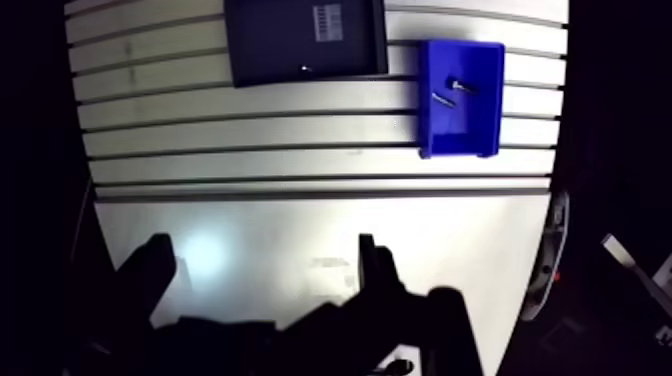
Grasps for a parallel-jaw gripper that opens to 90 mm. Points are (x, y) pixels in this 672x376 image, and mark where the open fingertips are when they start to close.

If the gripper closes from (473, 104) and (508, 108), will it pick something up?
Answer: Yes

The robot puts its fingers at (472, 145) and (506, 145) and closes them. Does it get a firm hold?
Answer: No

